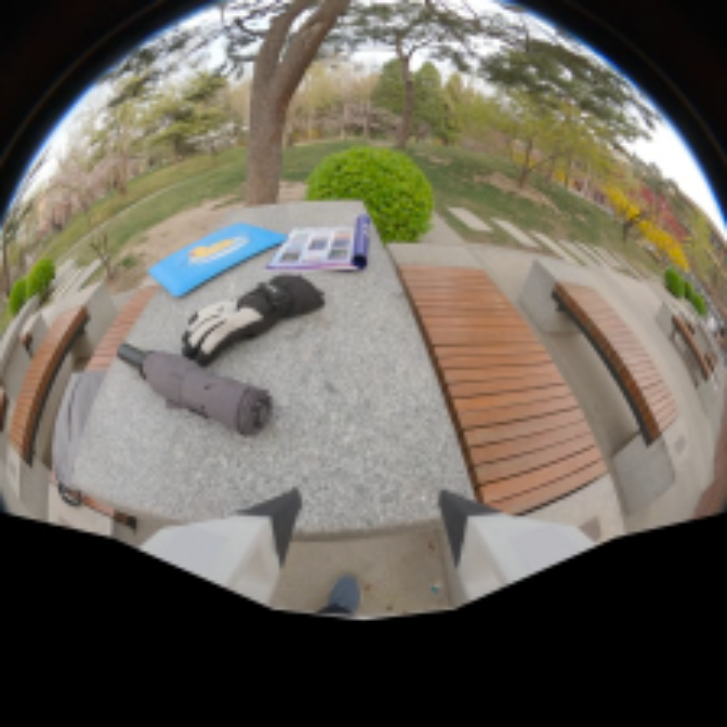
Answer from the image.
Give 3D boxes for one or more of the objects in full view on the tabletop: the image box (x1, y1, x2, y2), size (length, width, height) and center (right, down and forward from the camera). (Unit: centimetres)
- gray folded umbrella: [117, 344, 273, 435]; [32.3, 5.2, 5.8]; [-26.2, 2.4, 32.0] cm

